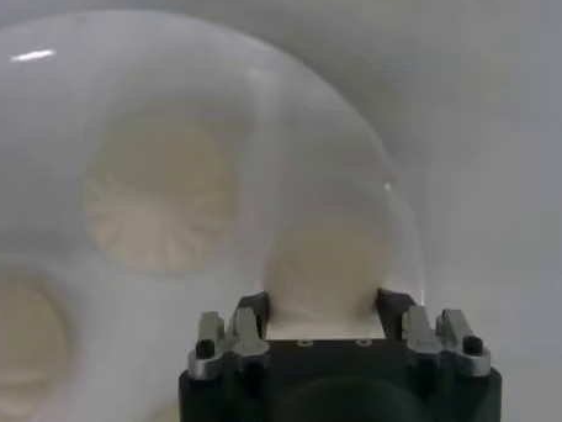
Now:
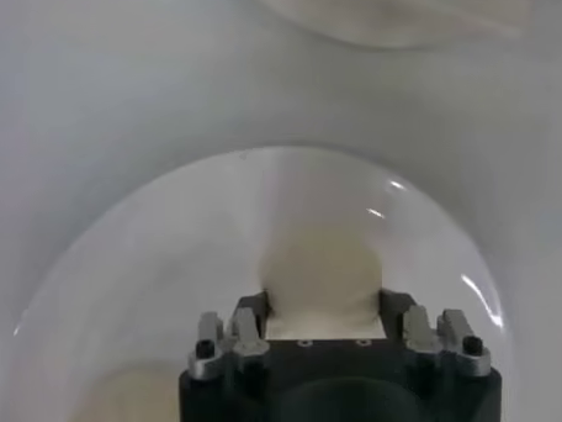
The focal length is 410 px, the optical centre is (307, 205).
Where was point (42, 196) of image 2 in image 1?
out of view
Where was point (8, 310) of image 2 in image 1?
out of view
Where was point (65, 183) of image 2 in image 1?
out of view
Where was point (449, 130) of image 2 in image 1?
[346, 10]
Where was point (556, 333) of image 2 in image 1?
[472, 239]
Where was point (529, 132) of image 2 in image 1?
[438, 17]
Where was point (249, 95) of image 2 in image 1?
out of view
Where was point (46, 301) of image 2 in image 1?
out of view
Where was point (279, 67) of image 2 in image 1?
out of view
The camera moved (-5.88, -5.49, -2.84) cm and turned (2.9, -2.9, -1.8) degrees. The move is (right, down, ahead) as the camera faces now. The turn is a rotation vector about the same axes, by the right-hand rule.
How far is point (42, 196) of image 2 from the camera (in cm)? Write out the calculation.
Match in image 1: out of view, so can't triangulate
Estimated depth ≈ 23.4 cm
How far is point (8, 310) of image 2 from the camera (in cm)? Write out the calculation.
Match in image 1: out of view, so can't triangulate
Estimated depth ≈ 23.1 cm
